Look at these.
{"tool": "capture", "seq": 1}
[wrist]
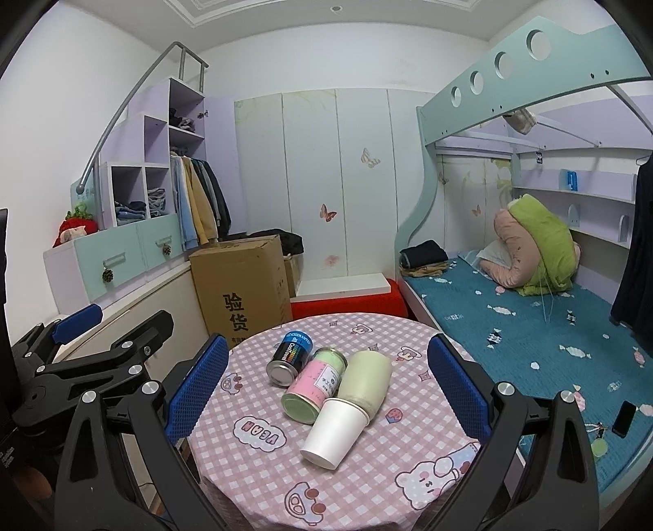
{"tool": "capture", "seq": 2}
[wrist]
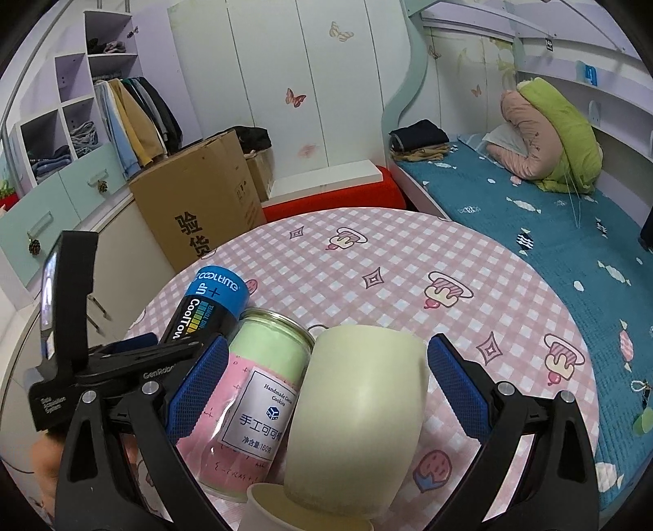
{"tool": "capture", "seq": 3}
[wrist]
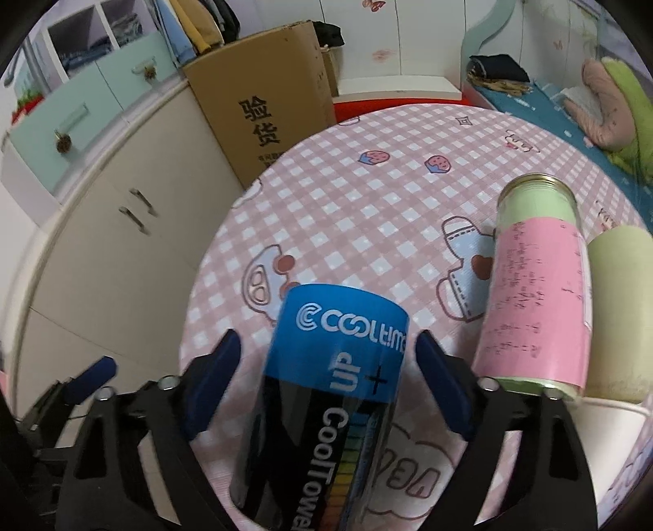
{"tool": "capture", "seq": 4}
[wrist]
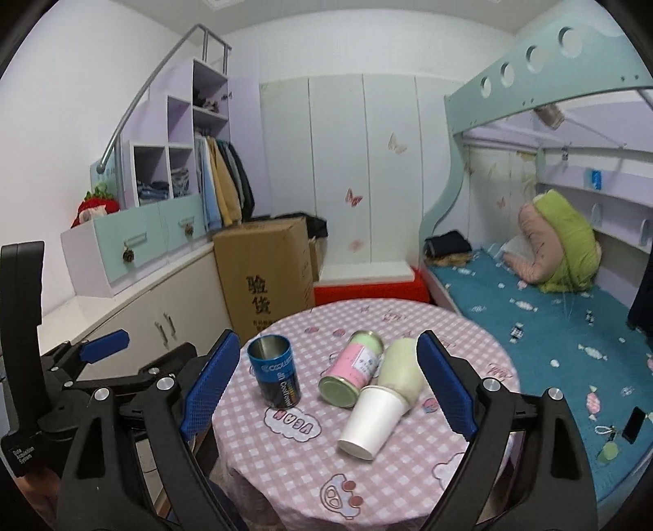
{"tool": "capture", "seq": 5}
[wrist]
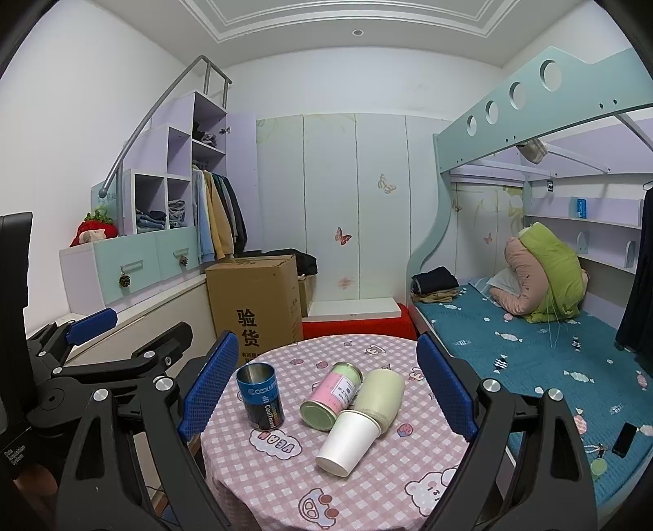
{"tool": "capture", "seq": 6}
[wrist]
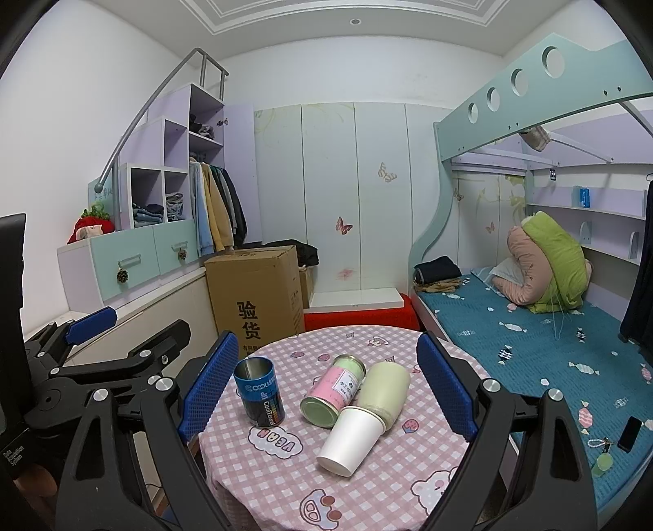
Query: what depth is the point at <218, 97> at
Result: About 5.4 ft.
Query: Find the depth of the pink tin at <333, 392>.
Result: About 1.2 ft.
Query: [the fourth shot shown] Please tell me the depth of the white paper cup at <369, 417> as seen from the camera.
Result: About 0.9 ft.
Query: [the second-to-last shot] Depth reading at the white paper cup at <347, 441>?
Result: About 0.9 ft.
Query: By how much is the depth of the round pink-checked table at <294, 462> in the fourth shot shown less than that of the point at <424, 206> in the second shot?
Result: 2.7 ft.
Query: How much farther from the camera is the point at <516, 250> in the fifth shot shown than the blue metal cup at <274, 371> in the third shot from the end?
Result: 3.3 ft.
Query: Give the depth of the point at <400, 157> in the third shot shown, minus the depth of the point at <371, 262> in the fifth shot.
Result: -5.5 ft.
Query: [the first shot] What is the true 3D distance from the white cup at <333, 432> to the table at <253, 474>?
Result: About 0.4 ft.
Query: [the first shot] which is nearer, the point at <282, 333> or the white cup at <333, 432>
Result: The white cup at <333, 432>.
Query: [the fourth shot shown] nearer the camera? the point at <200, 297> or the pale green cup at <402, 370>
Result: The pale green cup at <402, 370>.
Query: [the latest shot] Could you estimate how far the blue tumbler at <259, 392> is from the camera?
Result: About 1.1 ft.
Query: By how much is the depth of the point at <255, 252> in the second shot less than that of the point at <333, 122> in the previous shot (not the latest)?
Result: 4.5 ft.
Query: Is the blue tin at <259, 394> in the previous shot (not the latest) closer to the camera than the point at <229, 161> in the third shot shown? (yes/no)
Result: Yes.
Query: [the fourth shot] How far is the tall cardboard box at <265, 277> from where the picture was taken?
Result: About 4.1 ft.
